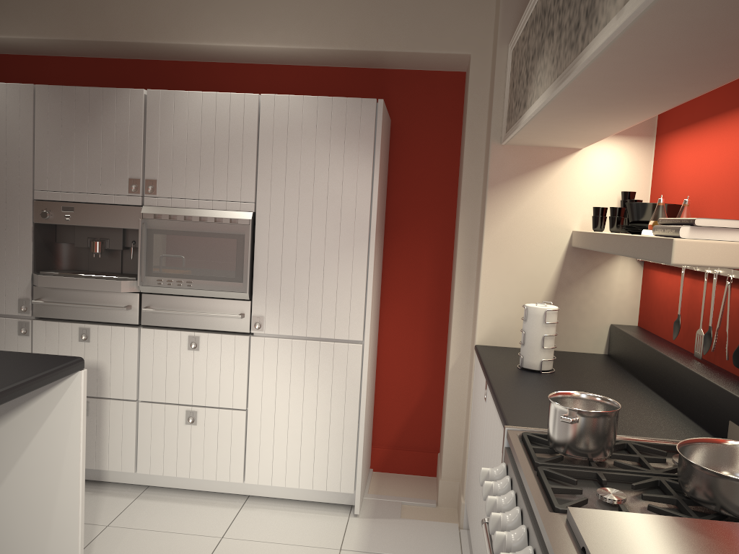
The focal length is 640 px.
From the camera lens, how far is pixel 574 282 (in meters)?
3.34

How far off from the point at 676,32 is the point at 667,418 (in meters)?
1.45

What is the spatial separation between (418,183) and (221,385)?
173 cm

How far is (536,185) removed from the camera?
3319 mm

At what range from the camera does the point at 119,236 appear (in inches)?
143

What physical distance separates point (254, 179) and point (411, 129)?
1.16m

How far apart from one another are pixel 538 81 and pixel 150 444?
2787 mm

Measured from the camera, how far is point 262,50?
3738 millimetres

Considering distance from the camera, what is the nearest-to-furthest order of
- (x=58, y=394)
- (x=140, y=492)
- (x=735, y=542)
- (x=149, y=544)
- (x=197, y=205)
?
(x=735, y=542), (x=58, y=394), (x=149, y=544), (x=197, y=205), (x=140, y=492)

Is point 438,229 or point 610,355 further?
point 438,229

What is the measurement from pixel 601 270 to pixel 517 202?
56cm

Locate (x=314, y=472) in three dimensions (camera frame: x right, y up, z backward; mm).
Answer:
(-304, -1095, -3522)

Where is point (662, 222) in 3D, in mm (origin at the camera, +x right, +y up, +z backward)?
(1041, 180, -2270)

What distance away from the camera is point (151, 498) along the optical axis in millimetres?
3616

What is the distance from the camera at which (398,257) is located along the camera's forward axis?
4.12 metres

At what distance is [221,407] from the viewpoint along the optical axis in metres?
3.54

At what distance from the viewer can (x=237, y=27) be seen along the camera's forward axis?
12.0ft

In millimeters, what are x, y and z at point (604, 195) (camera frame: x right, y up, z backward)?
(1209, 398, -3294)

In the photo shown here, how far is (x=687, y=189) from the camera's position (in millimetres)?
2809

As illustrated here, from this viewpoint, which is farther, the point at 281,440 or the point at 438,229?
the point at 438,229

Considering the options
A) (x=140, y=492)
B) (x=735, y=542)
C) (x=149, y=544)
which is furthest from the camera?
(x=140, y=492)

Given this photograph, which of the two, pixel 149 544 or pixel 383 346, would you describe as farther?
pixel 383 346

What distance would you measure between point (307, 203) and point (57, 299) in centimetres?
151
